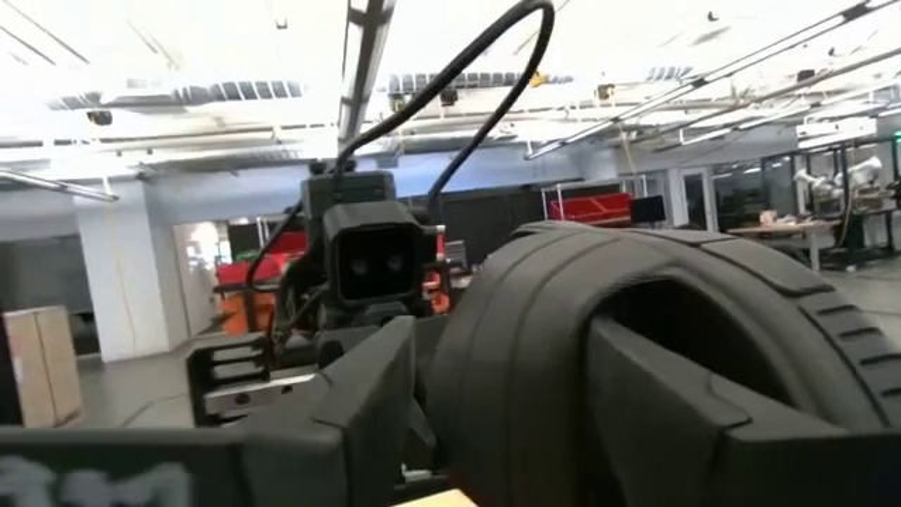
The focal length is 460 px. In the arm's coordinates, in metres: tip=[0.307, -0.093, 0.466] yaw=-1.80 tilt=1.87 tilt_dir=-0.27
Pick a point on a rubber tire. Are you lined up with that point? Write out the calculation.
Rubber tire: at (504, 380)
Going straight down, the gripper lands at: (495, 334)
Error right in the picture ≈ 0.002 m
Error up in the picture ≈ 0.010 m (measured parallel to the ground, though from here the point appears below the landing spot)
Picture right, in the arm's axes = (cos(yaw), sin(yaw)) = (cos(-1.80), sin(-1.80)) = (-0.227, -0.974)
Picture up, in the arm's axes = (-sin(yaw), cos(yaw)) = (0.974, -0.227)
Move = error right × picture right + error up × picture up = 0.002 × (-0.227, -0.974) + 0.010 × (0.974, -0.227) = (0.009, -0.004) m
New position = tip + move = (0.307, -0.093) + (0.009, -0.004) = (0.316, -0.097) m
Distance to move = √(0.009² + (-0.004)²) = 0.010 m
Lined up (within 0.02 m)? 0.010 < 0.02, so yes
